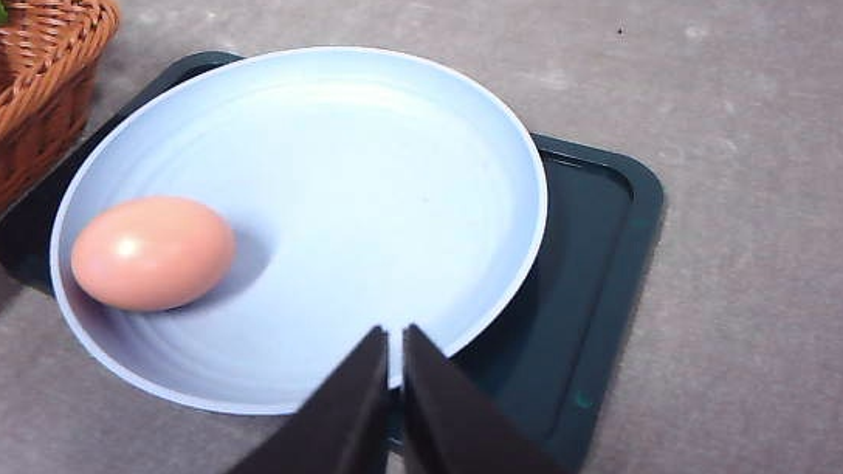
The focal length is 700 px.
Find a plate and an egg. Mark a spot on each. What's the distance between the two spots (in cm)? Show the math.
Plate: at (377, 186), depth ~ 31.5 cm
Egg: at (154, 253), depth ~ 25.1 cm
Gap across the image ~ 8.2 cm
Depth gap = 31.5 - 25.1 = 6.4 cm
Total distance = sqrt(gap across the image**2 + depth gap**2) = sqrt(8.2**2 + 6.4**2) = 10.4 cm
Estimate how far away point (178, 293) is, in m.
0.26
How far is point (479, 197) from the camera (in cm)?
30.1
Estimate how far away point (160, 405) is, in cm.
25.9
